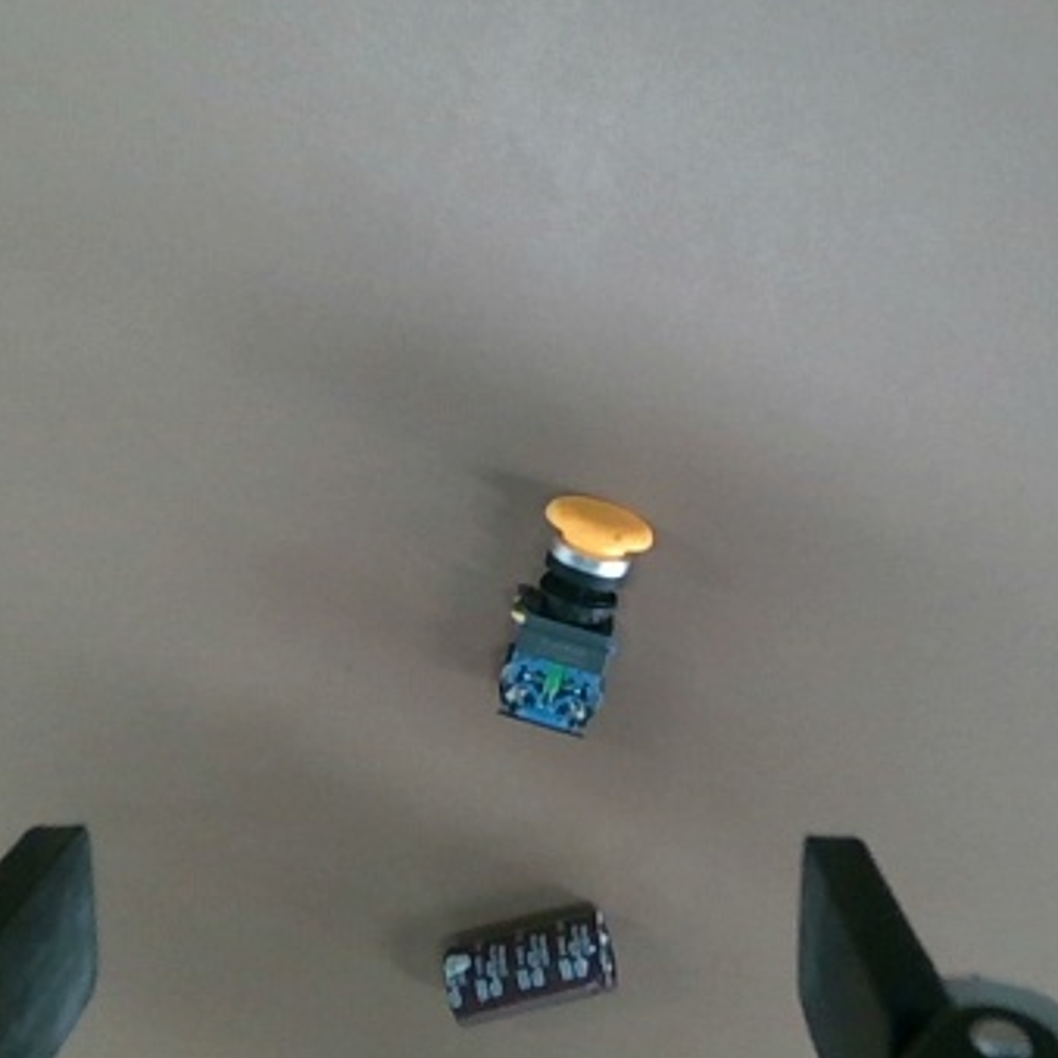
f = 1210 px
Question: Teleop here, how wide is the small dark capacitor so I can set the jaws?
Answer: ~3.2 cm

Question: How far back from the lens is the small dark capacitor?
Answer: ~44.9 cm

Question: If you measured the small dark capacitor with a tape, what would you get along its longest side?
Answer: ~6.3 cm

